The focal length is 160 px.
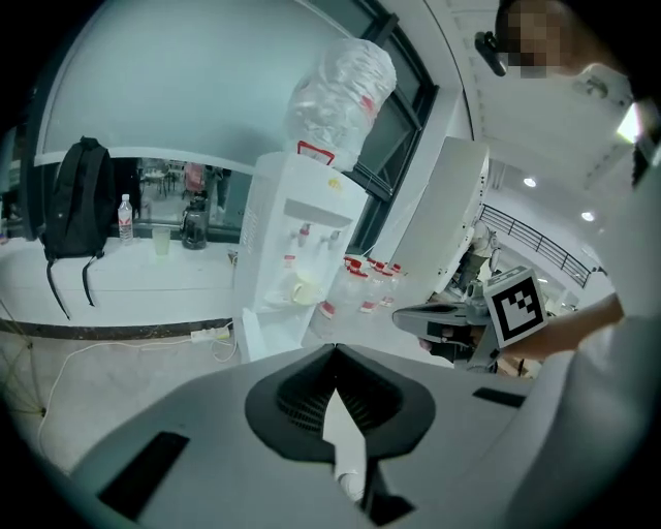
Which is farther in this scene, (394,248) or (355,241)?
(355,241)

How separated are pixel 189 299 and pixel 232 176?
75.8cm

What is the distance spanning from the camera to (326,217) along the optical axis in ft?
1.485

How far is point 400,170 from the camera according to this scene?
1346mm

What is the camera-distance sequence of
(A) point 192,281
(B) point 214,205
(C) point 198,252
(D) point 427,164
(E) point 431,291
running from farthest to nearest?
(E) point 431,291 → (D) point 427,164 → (B) point 214,205 → (C) point 198,252 → (A) point 192,281

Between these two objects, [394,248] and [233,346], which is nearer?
[233,346]

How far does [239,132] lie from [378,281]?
124.2 cm

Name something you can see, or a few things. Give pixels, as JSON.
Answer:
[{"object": "small bottle", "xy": [126, 219]}, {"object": "black backpack", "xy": [67, 207]}]

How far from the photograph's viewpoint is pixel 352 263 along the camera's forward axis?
91.5 centimetres

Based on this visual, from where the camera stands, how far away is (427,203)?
123.1 centimetres

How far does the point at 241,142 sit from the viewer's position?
621mm

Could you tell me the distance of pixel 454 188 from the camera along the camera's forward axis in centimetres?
104.6

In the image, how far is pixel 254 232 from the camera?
414 millimetres

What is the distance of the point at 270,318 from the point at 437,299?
2.259m

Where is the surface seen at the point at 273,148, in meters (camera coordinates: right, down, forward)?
(-0.340, -0.670, 0.733)

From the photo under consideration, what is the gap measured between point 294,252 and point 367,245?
1331mm

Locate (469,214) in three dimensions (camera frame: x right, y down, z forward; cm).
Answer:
(123.3, -46.6, 110.8)

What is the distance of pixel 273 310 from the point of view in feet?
1.546
